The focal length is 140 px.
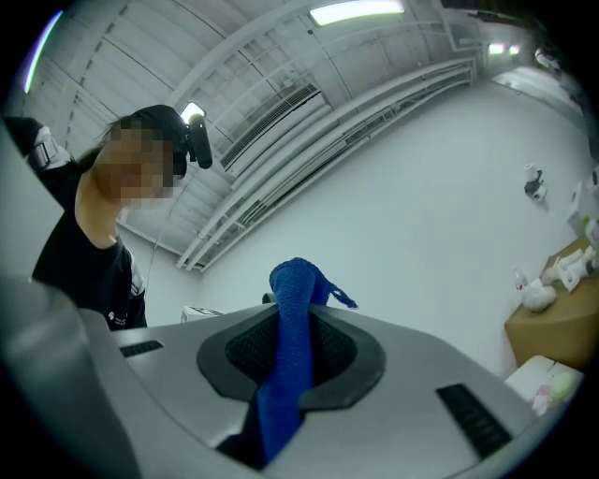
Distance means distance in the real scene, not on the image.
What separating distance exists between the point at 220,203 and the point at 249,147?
98.5 cm

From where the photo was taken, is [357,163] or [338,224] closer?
[338,224]

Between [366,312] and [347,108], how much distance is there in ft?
5.74

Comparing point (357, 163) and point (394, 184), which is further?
point (357, 163)

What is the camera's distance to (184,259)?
1969 mm

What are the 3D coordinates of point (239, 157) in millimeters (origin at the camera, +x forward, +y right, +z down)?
(1314, -610, -816)

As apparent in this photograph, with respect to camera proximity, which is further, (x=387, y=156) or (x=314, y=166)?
(x=314, y=166)

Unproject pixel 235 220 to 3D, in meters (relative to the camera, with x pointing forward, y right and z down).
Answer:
(1.726, -0.796, -0.192)

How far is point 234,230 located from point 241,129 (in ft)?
4.85

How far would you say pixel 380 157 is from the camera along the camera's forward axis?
3.963ft

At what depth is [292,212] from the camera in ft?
5.23

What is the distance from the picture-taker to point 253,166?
1.42 meters

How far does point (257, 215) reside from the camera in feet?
6.16

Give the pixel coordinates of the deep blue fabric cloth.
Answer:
(288, 384)

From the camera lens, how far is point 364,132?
143.1 centimetres

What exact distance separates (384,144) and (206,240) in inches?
105.56

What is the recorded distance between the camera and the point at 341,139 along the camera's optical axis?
1386 millimetres

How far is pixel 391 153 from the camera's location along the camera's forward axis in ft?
3.76
